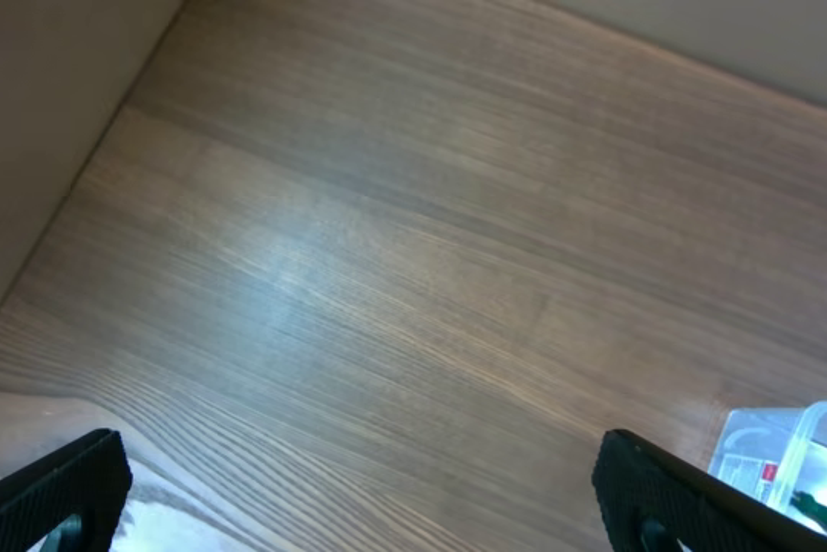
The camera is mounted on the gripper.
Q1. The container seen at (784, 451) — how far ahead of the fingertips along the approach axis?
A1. Something like 174 millimeters.

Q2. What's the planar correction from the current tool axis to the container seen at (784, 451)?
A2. The gripper should go 280 millimeters to the right and 177 millimeters down.

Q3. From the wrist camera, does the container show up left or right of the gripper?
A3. It's right for the container.

